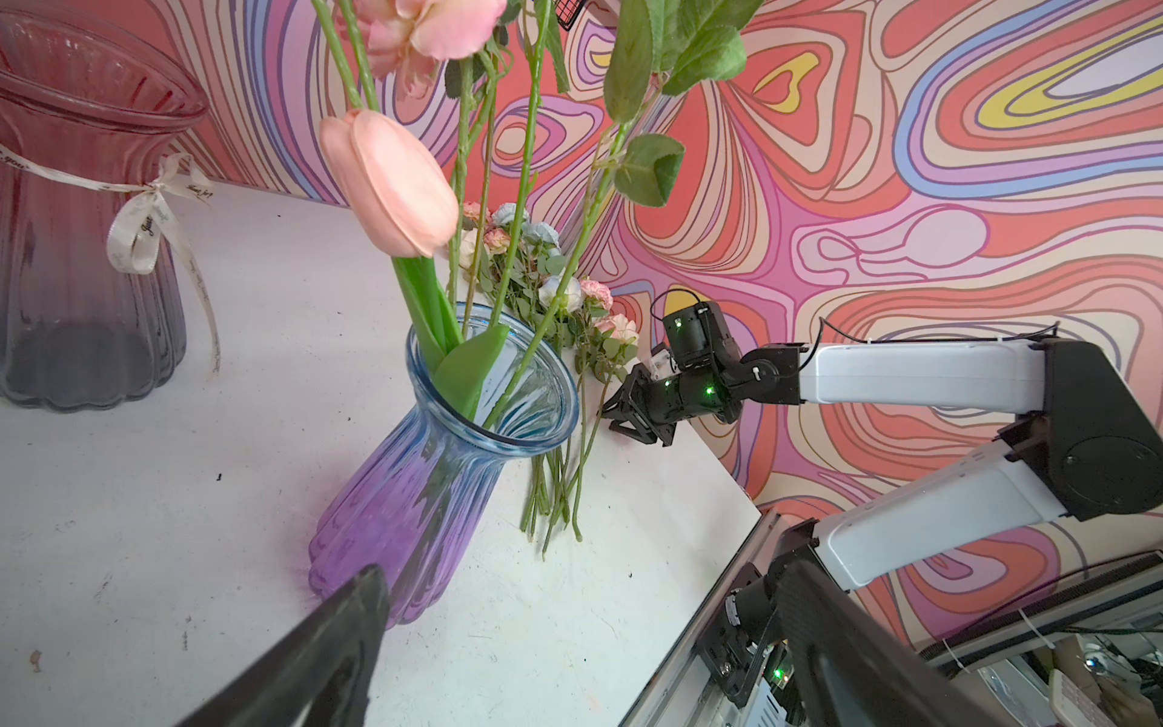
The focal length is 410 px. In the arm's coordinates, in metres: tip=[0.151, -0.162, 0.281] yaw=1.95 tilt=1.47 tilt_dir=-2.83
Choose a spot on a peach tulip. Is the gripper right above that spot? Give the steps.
Peach tulip: pixel (389, 182)
Where the gripper would land: below the image
Gap right in the image ≈ -0.087 m
Gap up in the image ≈ 0.086 m
Image right, in the arm's axes = (cos(yaw), sin(yaw)) = (cos(1.95), sin(1.95)) = (-0.370, 0.929)
Image up, in the arm's axes = (-sin(yaw), cos(yaw)) = (-0.929, -0.370)
Move = gap right × image right + gap up × image up = -0.087 × (-0.370, 0.929) + 0.086 × (-0.929, -0.370) = (-0.048, -0.113) m
New position = tip + move = (0.151, -0.162) + (-0.048, -0.113) = (0.103, -0.275) m
Distance to move = √((-0.048)² + (-0.113)²) = 0.123 m
Lined up (within 0.02 m)? 0.123 ≥ 0.02, so no
